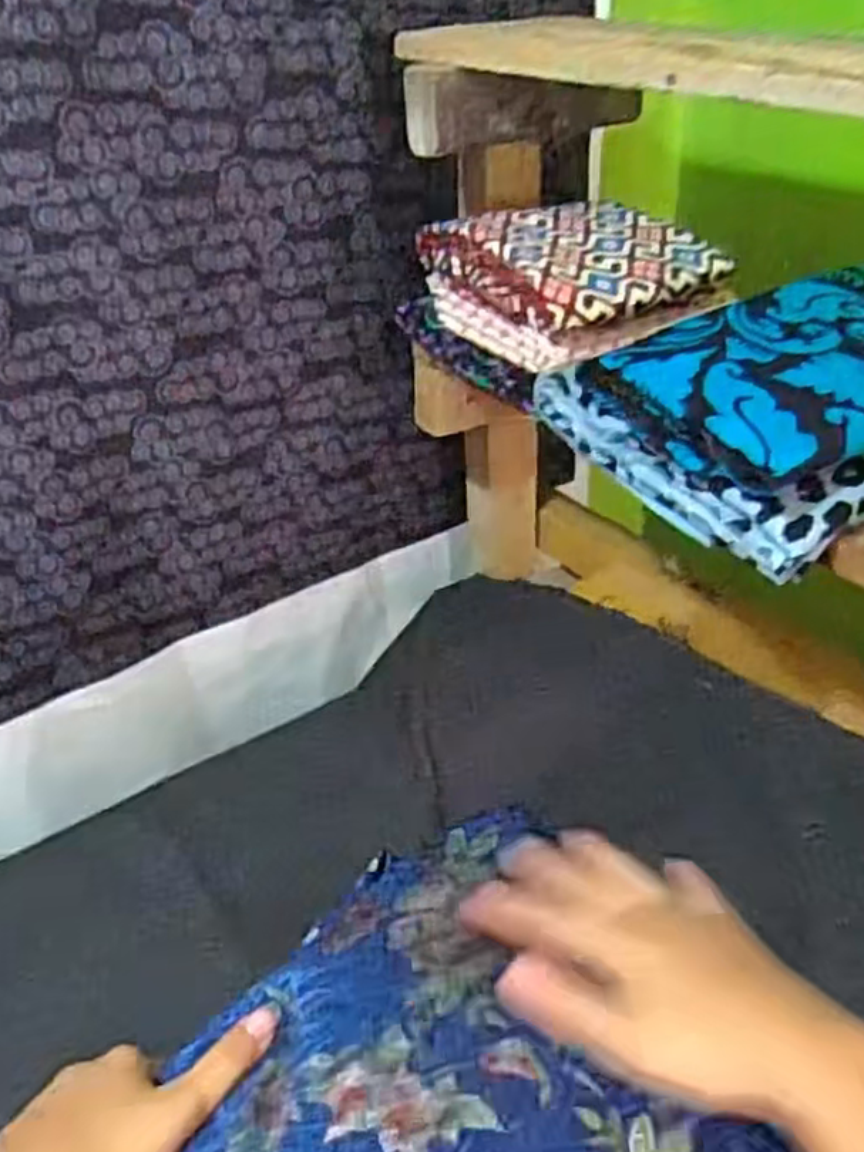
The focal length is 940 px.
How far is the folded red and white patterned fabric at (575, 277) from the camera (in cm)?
68.5
